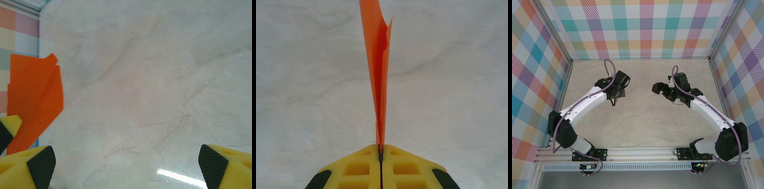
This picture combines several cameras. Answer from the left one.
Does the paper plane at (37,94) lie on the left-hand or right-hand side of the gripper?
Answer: left
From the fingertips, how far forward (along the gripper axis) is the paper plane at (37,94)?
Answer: 17.6 centimeters
